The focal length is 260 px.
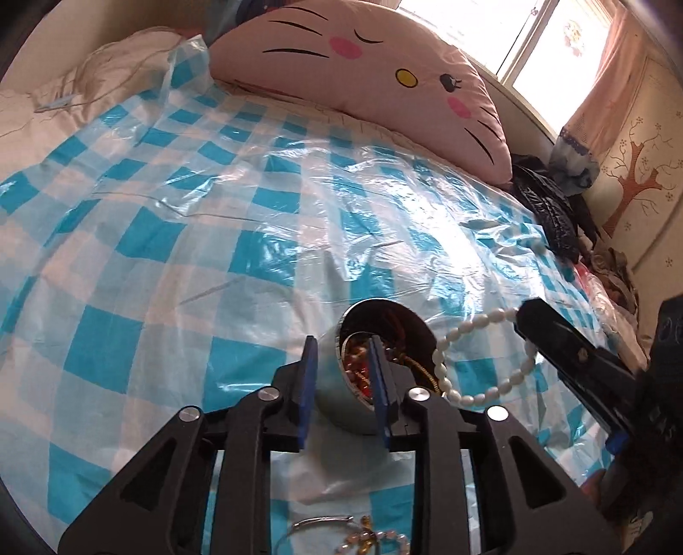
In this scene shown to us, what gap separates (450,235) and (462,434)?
15.49 inches

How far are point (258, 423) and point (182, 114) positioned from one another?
54.8cm

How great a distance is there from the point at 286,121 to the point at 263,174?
29.1cm

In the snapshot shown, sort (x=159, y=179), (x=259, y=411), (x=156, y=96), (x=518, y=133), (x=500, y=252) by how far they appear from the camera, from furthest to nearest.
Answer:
(x=518, y=133) > (x=500, y=252) > (x=156, y=96) > (x=159, y=179) > (x=259, y=411)

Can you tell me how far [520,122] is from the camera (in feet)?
2.75

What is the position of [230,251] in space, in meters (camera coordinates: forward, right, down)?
(0.214, -0.094, -0.023)

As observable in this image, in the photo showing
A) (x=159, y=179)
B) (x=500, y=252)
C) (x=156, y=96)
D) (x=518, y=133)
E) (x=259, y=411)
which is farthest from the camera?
(x=518, y=133)

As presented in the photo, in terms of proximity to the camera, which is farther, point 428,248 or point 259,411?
point 428,248

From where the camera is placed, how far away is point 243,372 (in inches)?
6.24

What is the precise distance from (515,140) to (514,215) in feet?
1.71

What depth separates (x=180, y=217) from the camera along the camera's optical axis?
21.8cm

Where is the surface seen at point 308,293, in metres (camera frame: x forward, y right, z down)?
(0.224, -0.026, 0.014)

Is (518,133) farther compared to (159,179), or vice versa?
(518,133)

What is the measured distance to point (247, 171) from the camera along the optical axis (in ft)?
1.11

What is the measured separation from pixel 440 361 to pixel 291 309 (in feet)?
0.42

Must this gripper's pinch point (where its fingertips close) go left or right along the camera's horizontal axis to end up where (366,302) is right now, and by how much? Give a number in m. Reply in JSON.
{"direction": "right", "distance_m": 0.021}

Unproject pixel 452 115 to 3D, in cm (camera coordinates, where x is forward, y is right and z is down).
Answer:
(64.5, 34.9, -50.4)

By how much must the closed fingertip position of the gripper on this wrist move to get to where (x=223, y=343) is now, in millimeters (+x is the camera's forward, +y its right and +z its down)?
(34, -79, 10)

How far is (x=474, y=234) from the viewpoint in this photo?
0.52 meters

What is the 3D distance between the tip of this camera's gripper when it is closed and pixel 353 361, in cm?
5.6

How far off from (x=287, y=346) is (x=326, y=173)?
1.078 feet

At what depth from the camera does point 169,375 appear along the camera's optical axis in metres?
0.14

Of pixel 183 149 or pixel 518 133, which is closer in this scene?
pixel 183 149

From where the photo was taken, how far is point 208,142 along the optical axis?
34.8 centimetres

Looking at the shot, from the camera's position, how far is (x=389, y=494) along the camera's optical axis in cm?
13.6

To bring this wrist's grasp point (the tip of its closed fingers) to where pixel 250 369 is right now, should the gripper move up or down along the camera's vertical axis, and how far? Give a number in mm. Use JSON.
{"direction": "down", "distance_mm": 27}

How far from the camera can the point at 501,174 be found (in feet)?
2.51
